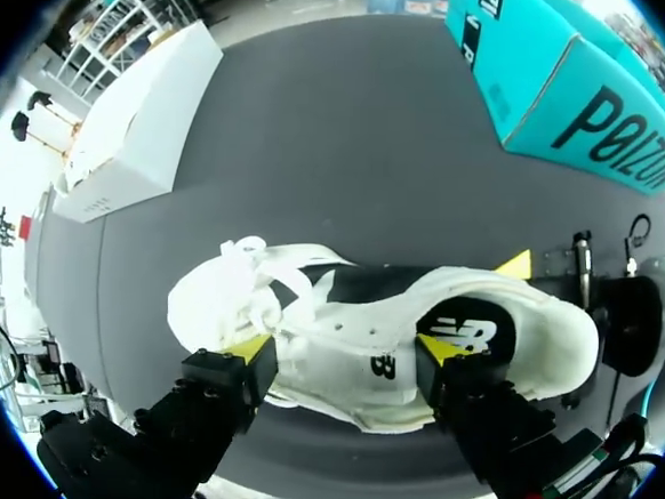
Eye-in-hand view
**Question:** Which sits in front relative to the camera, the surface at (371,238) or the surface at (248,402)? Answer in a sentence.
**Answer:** Depth-wise, of the surface at (371,238) and the surface at (248,402), the nearer is the surface at (248,402).

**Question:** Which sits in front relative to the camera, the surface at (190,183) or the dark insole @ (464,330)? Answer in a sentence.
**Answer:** Depth-wise, of the surface at (190,183) and the dark insole @ (464,330), the nearer is the dark insole @ (464,330).

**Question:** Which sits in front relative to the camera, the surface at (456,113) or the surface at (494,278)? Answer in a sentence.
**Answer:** Depth-wise, of the surface at (456,113) and the surface at (494,278), the nearer is the surface at (494,278).

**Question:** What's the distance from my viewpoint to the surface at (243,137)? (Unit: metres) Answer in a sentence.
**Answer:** In this image, the depth of the surface at (243,137) is roughly 0.24 metres.

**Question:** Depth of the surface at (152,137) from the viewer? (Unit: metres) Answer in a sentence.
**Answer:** Measured from the camera, the surface at (152,137) is 0.21 metres away.

